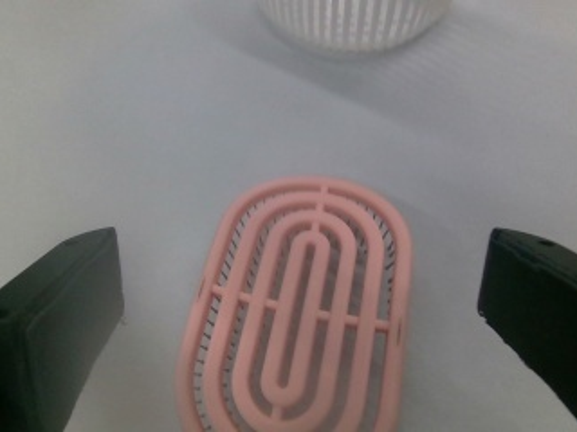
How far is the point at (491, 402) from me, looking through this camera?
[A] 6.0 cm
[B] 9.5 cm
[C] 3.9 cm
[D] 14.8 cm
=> [D]
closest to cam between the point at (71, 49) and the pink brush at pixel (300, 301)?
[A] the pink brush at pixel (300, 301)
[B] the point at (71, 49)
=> [A]
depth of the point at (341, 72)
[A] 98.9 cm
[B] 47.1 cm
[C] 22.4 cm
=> [C]
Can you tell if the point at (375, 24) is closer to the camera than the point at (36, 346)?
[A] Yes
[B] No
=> [B]
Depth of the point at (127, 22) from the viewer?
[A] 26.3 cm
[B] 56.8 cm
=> [A]
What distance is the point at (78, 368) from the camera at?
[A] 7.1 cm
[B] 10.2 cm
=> [A]
